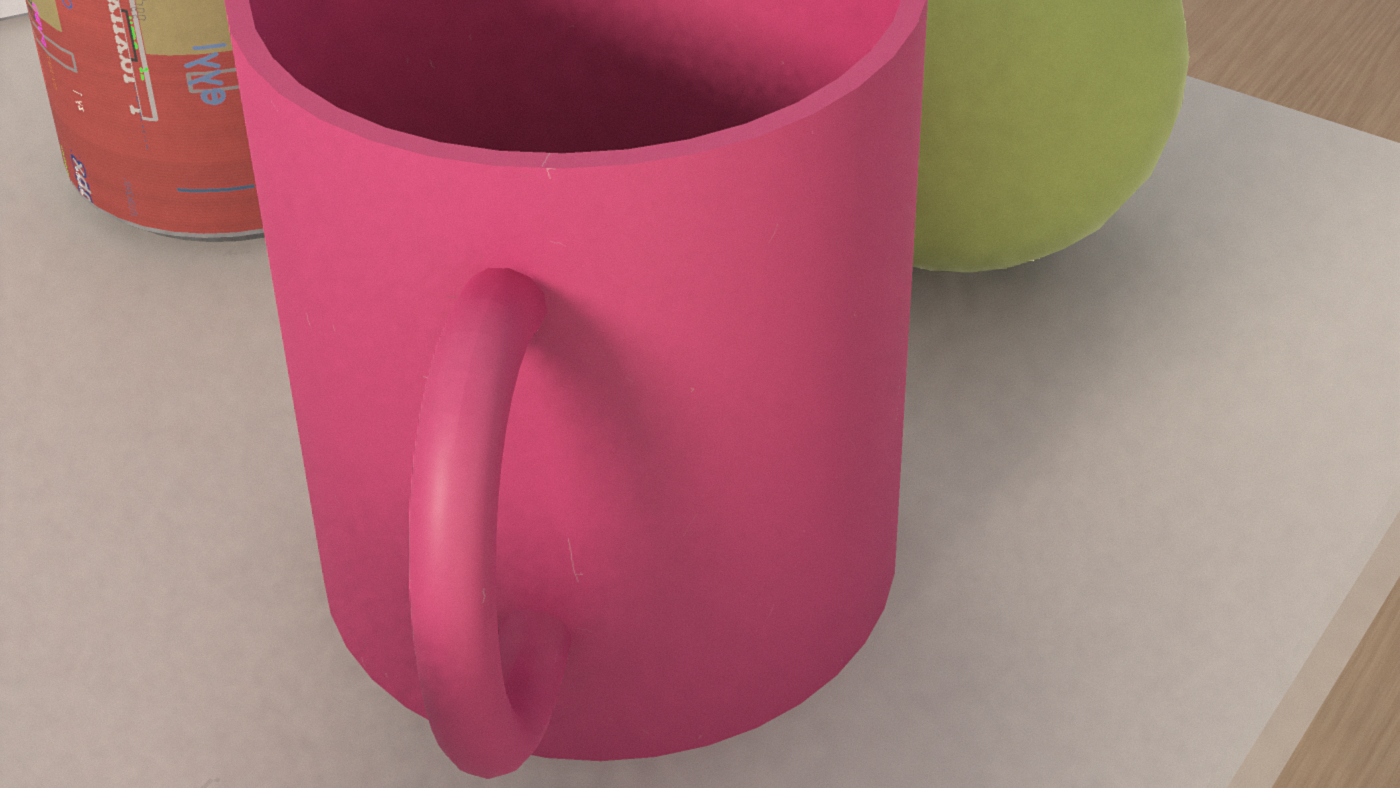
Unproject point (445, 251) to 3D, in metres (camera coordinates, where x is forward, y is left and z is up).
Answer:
(0.273, 0.030, 0.017)

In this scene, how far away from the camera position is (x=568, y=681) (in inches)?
12.54

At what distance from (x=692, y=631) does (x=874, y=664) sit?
39mm

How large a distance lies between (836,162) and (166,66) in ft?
0.528

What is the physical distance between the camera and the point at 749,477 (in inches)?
11.83

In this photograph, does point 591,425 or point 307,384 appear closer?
point 591,425

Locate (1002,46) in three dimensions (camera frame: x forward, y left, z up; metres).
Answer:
(0.365, -0.048, 0.055)

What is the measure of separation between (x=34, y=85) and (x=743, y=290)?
0.236 metres

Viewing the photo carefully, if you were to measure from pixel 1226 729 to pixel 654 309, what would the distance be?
0.114 meters

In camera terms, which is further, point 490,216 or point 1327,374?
point 1327,374

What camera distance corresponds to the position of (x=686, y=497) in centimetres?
29.8

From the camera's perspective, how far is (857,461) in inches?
12.46

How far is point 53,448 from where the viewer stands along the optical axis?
381 millimetres

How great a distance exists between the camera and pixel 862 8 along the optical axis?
320mm

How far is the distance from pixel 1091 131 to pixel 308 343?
0.456 feet

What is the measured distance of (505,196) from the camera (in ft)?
0.870

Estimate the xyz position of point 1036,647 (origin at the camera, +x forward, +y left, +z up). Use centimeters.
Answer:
(34.4, -5.0, -3.8)

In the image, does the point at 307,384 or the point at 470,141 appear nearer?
the point at 307,384

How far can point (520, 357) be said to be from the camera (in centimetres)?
26.4

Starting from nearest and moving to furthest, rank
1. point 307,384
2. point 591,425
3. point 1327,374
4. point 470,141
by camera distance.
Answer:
point 591,425 < point 307,384 < point 470,141 < point 1327,374

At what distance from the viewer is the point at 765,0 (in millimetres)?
338

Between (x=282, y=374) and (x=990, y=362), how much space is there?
0.397ft

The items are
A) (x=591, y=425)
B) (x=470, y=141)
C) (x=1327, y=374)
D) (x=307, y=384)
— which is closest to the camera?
(x=591, y=425)
